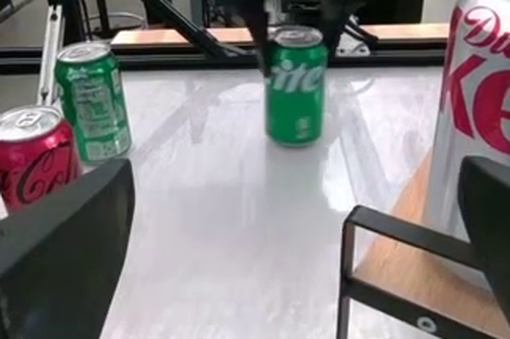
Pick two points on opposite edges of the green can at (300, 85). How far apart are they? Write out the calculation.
True size ~ 6.5 cm
Edge pixels: (265, 84), (323, 87)
Size in the image = sqrt((323 - 265)**2 + (87 - 84)**2) = 58 px
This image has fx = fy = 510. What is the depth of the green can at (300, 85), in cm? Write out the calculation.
Depth = focal length * true size / size in the image = 510 * 6.5 / 58 = 57.2 cm
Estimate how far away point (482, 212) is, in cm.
9.8
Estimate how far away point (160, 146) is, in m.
0.617
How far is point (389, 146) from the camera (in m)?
0.593
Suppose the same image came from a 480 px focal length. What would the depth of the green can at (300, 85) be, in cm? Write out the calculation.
Depth = focal length * true size / size in the image = 480 * 6.5 / 58 = 53.8 cm
